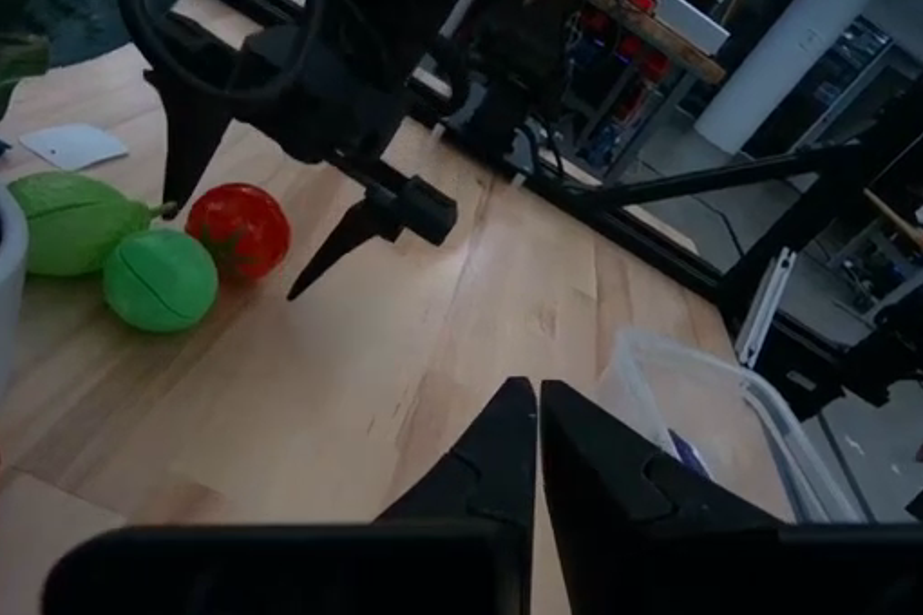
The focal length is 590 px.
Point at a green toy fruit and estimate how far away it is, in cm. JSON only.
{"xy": [161, 279], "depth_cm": 26.5}
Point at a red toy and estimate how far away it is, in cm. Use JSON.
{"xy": [237, 223], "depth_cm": 31.1}
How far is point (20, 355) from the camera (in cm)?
24.5
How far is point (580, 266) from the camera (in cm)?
62.1
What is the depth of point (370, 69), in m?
0.274
